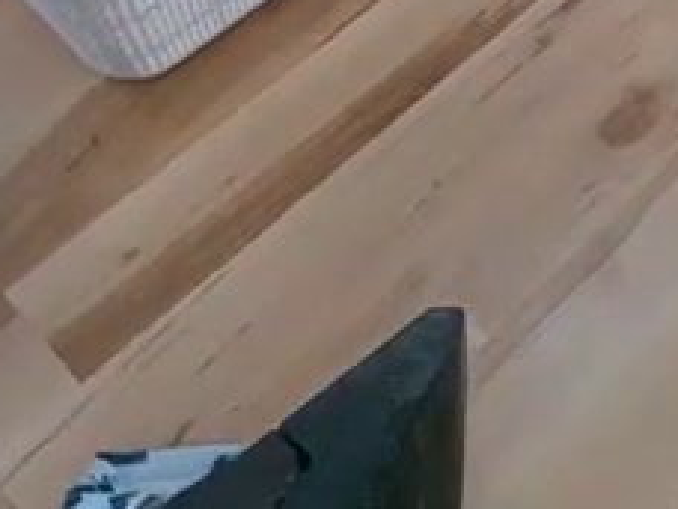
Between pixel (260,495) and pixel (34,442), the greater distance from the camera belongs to pixel (34,442).
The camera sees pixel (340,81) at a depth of 0.39 m.
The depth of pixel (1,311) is 0.37 m.
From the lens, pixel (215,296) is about 0.37 m away.
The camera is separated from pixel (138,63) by 0.37 m.
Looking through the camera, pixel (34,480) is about 0.35 m away.
